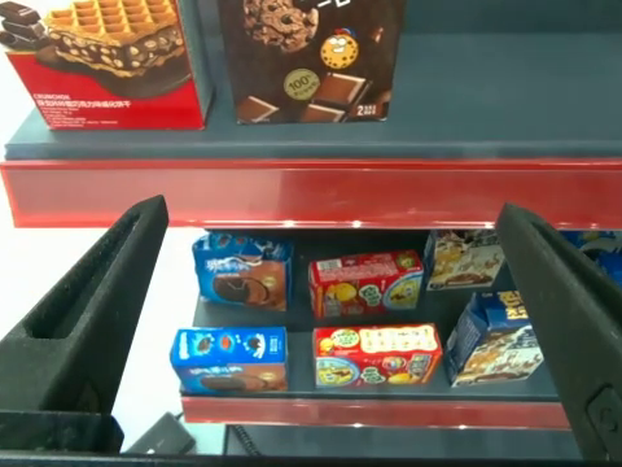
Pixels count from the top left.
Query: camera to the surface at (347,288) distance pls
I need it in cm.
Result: 55.7 cm
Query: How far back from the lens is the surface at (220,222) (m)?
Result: 0.238 m
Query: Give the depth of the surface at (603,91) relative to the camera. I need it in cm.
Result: 26.9 cm
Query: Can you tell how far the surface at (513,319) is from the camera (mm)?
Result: 450 mm
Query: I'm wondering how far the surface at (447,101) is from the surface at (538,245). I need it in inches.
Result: 7.0 in
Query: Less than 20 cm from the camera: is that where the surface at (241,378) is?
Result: nope
